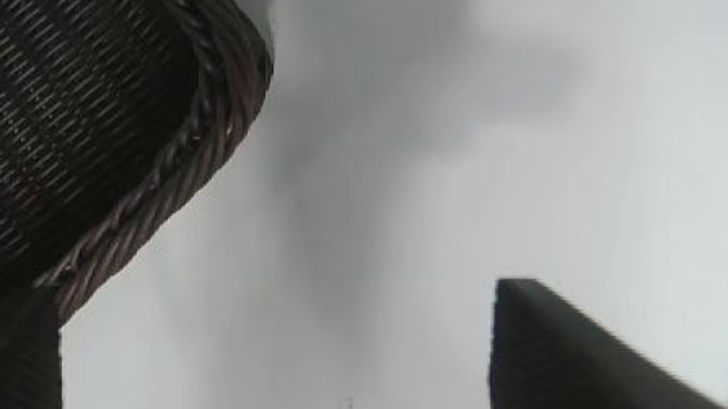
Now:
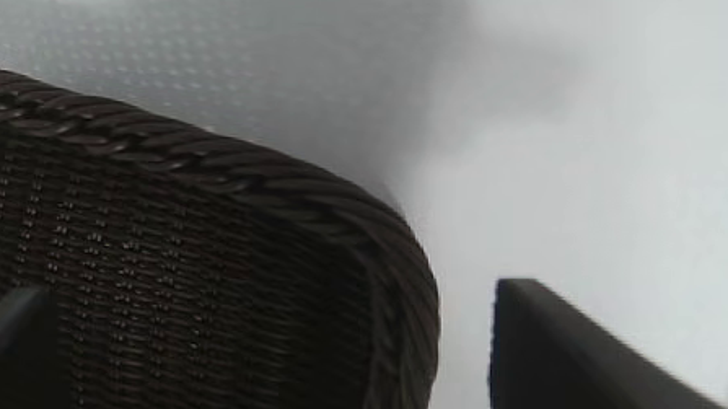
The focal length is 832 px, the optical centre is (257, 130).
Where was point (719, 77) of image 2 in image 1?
[717, 78]
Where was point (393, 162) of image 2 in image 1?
[391, 164]
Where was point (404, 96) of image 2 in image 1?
[402, 99]
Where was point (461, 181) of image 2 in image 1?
[460, 184]
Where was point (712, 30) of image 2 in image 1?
[710, 31]
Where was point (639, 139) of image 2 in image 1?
[637, 140]
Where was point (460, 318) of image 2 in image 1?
[459, 321]
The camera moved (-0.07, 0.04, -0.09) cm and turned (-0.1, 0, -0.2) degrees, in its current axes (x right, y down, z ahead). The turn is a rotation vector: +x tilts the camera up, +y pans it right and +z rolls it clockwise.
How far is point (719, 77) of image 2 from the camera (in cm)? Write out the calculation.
Match in image 1: (717, 78)
Lens distortion: small
Without the rotation = (717, 78) rotated by (0.1, 0, 0.2) degrees = (717, 78)
Disparity in x = 717 - 719 = -2 px, too small to triangulate
Depth by eye ~ 27.5 cm
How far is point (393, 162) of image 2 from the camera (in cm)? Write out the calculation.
Match in image 1: (391, 164)
Lens distortion: small
Without the rotation = (391, 164) rotated by (0.1, 0, 0.2) degrees = (391, 163)
Disparity in x = 391 - 393 = -2 px, too small to triangulate
Depth by eye ~ 31.8 cm
